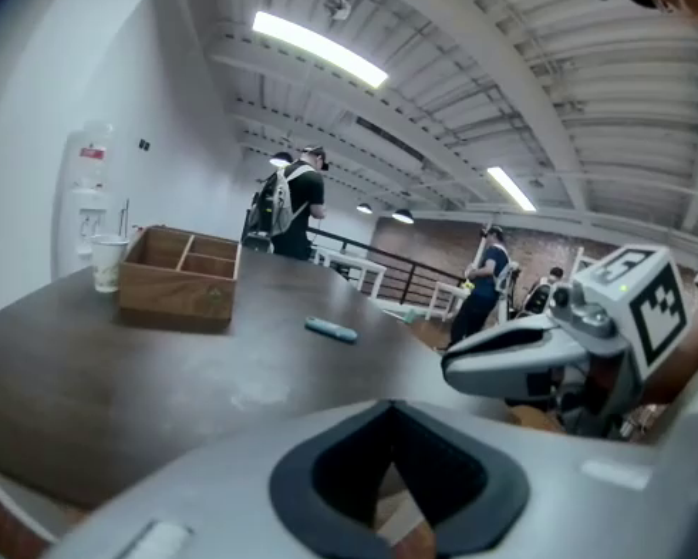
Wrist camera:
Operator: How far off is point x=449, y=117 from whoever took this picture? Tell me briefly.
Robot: 2.4 m from the camera.
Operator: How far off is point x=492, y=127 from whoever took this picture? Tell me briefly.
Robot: 2.1 m from the camera.
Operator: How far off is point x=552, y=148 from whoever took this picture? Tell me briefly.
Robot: 1.5 m from the camera.
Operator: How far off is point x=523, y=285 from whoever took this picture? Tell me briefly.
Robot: 3.3 m from the camera.
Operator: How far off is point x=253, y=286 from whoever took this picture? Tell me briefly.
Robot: 0.6 m from the camera.
